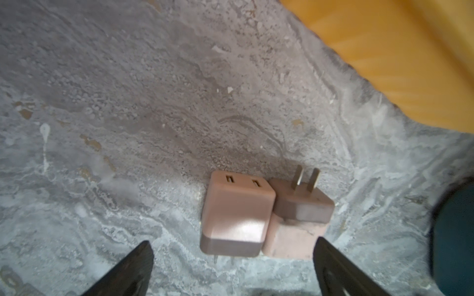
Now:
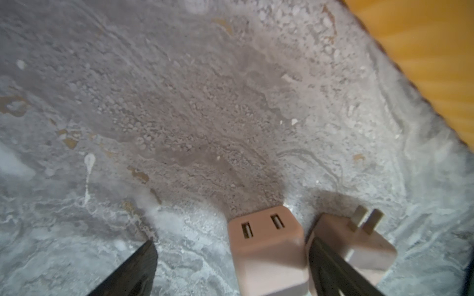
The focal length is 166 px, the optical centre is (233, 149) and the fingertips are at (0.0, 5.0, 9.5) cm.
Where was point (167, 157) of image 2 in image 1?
[115, 125]
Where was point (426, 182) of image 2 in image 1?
[368, 146]
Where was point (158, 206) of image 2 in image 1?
[112, 173]
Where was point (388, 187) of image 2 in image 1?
[332, 151]
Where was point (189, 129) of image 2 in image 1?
[133, 99]
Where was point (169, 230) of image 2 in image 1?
[126, 196]
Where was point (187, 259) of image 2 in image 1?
[147, 225]
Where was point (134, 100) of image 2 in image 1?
[80, 73]
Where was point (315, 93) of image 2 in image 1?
[245, 62]
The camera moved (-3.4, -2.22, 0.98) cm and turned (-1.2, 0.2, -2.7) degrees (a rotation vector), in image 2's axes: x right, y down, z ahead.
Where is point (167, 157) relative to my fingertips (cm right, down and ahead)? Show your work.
In image 1: (115, 125)
Lens distortion: small
With the camera's turn undone = (115, 125) rotated by (1.2, -0.2, 2.7) degrees = (115, 116)
Disparity in x = 115 - 167 = -52 px
Pixels from centre = 115 - 233 = -118 px
Depth = (focal length · move right - pixels from centre · move ahead) / disparity = (166 · (-3.4) - (-118) · 0.98) / (-52) = (-564.4 - (-115.64)) / (-52) = -448.76 / (-52) = 8.6 cm
Right of the camera = (x - centre x) · depth / focal length = (167 - 233) · 8.6 / 166 = -3.4 cm
Down from the camera = (y - centre y) · depth / focal length = (157 - 149) · 8.6 / 166 = 0.4 cm
Offset = (right, down, depth) - fingertips = (-3.4, 0.4, 8.6) - (0.0, 5.0, 9.5) = (-3.4, -4.6, -0.9) cm
Between the fingers? no
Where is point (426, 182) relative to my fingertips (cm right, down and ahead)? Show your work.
In image 1: (368, 146)
Lens distortion: small
With the camera's turn undone = (368, 146) rotated by (1.2, -0.2, 2.7) degrees = (367, 149)
Disparity in x = 367 - 426 = -59 px
Pixels from centre = 367 - 233 = 134 px
Depth = (focal length · move right - pixels from centre · move ahead) / disparity = (166 · (-3.4) - 134 · 0.98) / (-59) = (-564.4 - 131.32) / (-59) = -695.72 / (-59) = 11.8 cm
Right of the camera ≈ 13.8 cm
Down from the camera ≈ 2.1 cm
Offset = (right, down, depth) - fingertips = (13.8, 2.1, 11.8) - (0.0, 5.0, 9.5) = (13.8, -2.9, 2.3) cm
Between the fingers? no
